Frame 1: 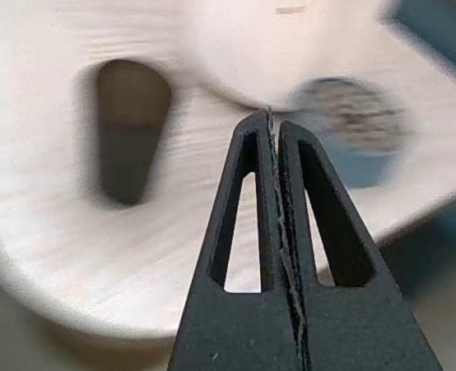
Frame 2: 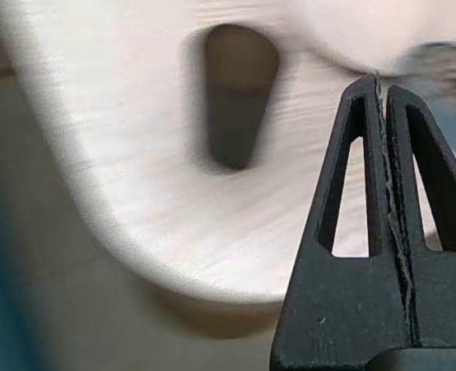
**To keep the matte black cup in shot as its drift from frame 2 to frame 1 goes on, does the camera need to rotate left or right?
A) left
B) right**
A

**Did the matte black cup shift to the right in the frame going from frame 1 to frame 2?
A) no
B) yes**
B

